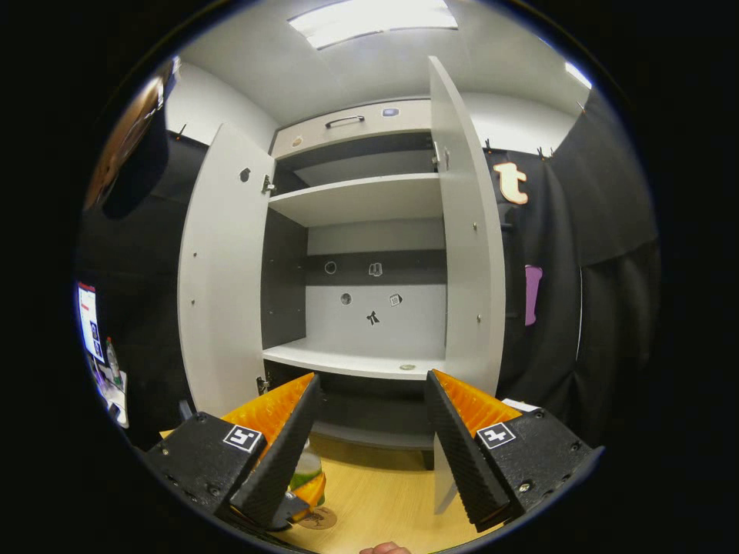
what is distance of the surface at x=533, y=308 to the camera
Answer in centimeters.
75.6 cm

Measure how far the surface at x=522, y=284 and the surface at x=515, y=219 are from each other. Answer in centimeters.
30.8 cm

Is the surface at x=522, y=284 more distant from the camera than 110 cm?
no

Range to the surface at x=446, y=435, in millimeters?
85 mm

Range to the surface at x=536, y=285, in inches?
29.9 in

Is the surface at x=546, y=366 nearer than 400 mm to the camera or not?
no

